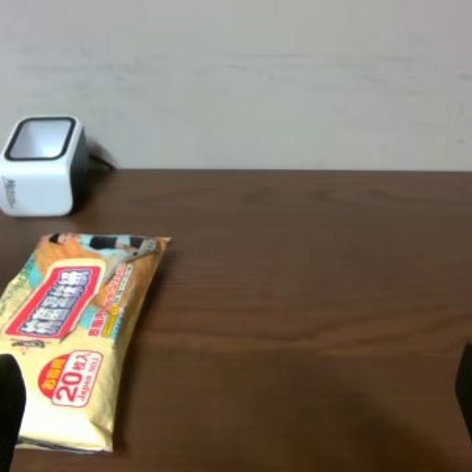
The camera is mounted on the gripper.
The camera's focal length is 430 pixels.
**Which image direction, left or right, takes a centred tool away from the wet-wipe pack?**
Right

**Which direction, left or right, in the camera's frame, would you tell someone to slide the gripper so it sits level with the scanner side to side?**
Left

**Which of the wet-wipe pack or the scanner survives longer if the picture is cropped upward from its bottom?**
The scanner

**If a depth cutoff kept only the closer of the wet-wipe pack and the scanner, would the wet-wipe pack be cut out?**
No

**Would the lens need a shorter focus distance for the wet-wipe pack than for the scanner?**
Yes

